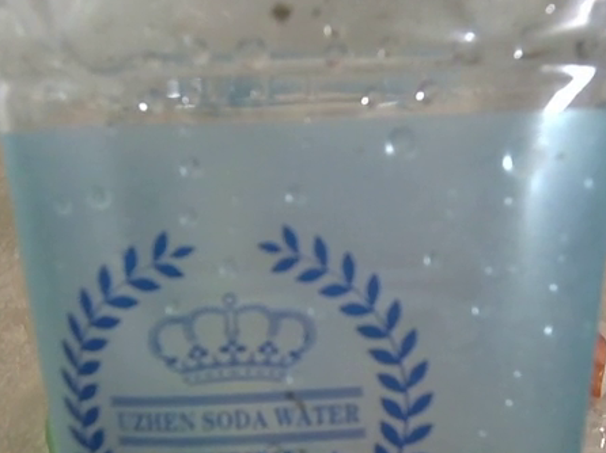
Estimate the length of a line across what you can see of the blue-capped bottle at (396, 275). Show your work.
True size ≈ 6.4 cm
Endpoints: (27, 275), (601, 275)
Size in the image = 601 − 27 = 574 px
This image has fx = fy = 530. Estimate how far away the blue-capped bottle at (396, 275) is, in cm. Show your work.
Distance = focal length × true size ÷ size in the image = 530 × 6.4 ÷ 574 = 5.9 cm
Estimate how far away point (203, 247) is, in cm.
5.5
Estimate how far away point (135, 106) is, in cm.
5.6
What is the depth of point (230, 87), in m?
0.056
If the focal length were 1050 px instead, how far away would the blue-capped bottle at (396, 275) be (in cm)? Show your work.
Distance = focal length × true size ÷ size in the image = 1050 × 6.4 ÷ 574 = 11.7 cm
